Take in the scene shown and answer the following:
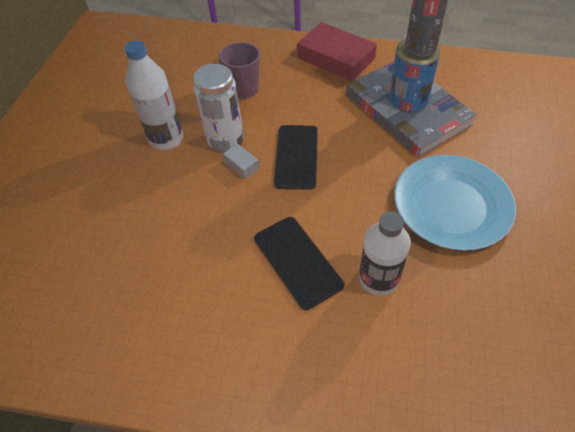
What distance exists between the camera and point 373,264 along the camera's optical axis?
0.634 meters

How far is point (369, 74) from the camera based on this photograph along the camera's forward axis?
37.13 inches

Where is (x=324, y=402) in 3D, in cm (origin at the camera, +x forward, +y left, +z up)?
(61.3, -4.7, -23.4)

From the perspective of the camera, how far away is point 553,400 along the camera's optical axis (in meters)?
0.598

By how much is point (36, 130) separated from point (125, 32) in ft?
1.034

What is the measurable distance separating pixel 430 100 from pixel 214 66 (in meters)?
0.397

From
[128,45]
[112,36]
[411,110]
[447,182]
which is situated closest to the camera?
[128,45]

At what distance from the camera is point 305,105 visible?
3.063 ft

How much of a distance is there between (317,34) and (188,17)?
164.2 cm

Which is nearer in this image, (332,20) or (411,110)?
(411,110)

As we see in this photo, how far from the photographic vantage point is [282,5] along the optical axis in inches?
97.09

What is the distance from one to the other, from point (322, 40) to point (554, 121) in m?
0.474

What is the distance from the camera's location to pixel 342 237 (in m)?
0.756

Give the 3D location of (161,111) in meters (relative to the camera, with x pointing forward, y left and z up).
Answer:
(0.814, 0.206, 0.171)

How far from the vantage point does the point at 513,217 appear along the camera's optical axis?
2.419 ft

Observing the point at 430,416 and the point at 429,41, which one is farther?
the point at 429,41

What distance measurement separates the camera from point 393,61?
96.3 centimetres

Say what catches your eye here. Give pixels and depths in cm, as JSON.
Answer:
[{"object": "box", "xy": [336, 50], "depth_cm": 97.0}, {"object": "phone", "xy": [298, 263], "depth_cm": 72.3}, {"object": "bottle", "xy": [152, 98], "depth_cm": 78.8}]
